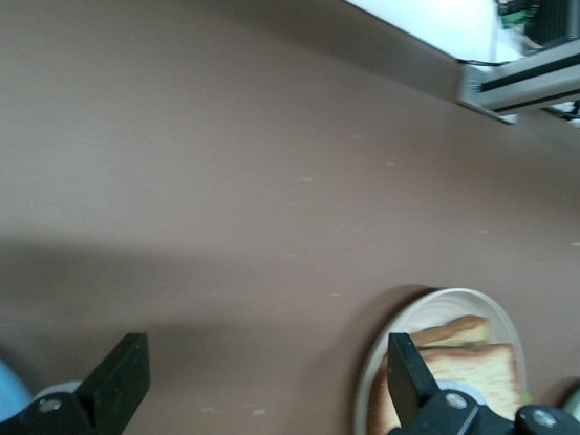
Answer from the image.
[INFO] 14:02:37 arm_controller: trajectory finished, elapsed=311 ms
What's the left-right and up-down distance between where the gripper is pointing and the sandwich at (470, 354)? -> 17.0 centimetres right and 10.7 centimetres down to line up with the sandwich at (470, 354).
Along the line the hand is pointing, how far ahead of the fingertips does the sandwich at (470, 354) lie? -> 19.6 centimetres along the approach axis.
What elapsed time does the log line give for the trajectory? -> 311 ms
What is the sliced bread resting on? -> The bread is resting on a plate.
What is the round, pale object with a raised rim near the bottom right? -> It is a plate.
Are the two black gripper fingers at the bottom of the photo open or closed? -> The gripper fingers are open, with a wide gap between them.
